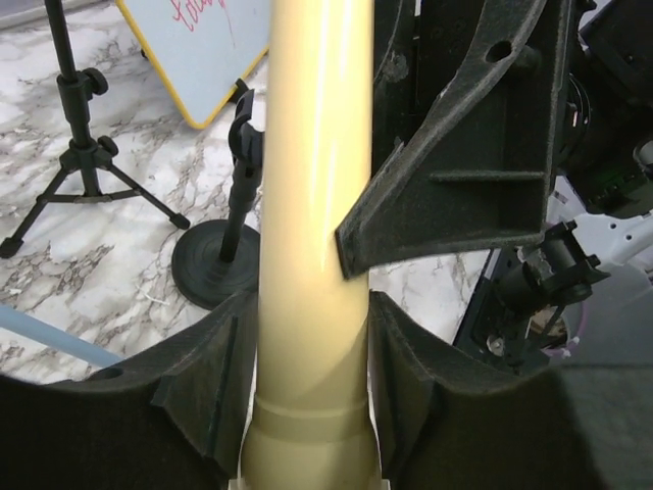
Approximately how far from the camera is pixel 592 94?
20.2cm

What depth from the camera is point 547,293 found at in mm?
479

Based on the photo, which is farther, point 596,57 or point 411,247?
point 596,57

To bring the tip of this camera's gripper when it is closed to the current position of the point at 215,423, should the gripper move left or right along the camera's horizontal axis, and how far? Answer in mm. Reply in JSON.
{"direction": "left", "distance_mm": 20}

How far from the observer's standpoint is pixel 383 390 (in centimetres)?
10.9

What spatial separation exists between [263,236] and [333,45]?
0.06 metres

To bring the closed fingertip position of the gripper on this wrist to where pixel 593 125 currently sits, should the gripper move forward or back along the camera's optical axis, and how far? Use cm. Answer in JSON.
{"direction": "forward", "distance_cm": 5.6}

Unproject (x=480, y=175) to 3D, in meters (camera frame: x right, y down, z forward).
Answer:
(0.050, -0.025, 0.133)

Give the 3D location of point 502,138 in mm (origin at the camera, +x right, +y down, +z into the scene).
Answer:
(62, -40, 143)

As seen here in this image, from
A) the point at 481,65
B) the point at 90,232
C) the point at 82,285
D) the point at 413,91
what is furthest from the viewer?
the point at 90,232

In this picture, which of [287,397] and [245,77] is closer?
[287,397]

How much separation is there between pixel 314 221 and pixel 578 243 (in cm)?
43.6

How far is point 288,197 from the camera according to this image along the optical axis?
4.44 inches

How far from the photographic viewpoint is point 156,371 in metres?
0.07

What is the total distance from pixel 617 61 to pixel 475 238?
12.7 centimetres

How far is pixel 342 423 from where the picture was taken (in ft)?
0.36

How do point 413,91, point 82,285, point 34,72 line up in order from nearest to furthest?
1. point 413,91
2. point 82,285
3. point 34,72

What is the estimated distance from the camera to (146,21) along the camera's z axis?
0.43 meters

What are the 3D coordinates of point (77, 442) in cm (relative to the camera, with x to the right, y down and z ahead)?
(-3.1, 2.4, 4.8)

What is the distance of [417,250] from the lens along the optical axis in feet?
0.40

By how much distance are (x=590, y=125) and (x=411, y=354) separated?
0.18 meters

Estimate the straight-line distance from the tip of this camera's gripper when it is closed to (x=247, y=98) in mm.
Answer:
175

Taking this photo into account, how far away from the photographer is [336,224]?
11.3 cm

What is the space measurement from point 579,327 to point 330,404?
24.01 inches

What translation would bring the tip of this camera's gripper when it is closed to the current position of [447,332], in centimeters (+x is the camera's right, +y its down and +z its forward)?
(15.7, 8.6, 36.1)

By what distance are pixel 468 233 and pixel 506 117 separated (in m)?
0.04

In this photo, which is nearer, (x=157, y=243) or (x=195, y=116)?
(x=157, y=243)
